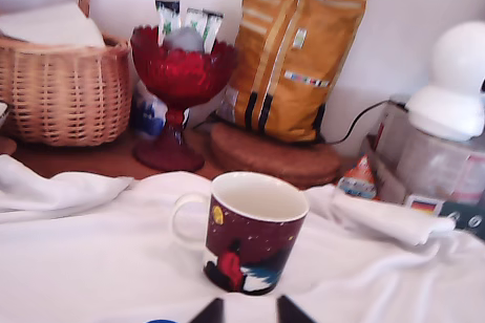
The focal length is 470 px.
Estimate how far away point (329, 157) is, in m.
0.648
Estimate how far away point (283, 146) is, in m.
0.654
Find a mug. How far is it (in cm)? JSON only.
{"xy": [265, 225], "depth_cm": 35.8}
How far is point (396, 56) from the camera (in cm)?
69.7
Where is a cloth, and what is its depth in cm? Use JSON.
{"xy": [29, 276], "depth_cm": 35.9}
